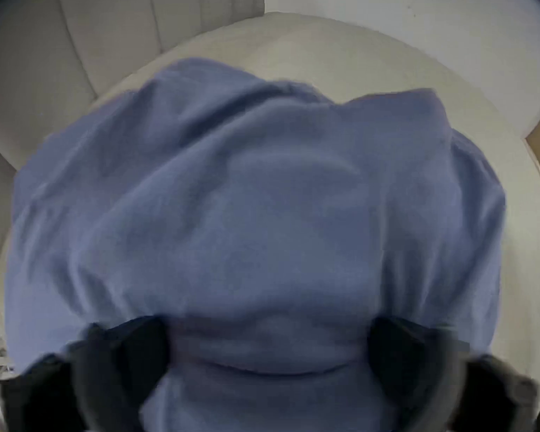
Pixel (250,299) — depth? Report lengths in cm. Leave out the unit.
8.4
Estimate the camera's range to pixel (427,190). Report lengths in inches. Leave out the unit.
4.0
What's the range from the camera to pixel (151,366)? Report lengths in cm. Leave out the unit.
6.2
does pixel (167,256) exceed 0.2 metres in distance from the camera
Nope
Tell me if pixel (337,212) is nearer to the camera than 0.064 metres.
Nope
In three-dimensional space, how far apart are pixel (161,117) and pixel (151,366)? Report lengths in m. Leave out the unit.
0.154
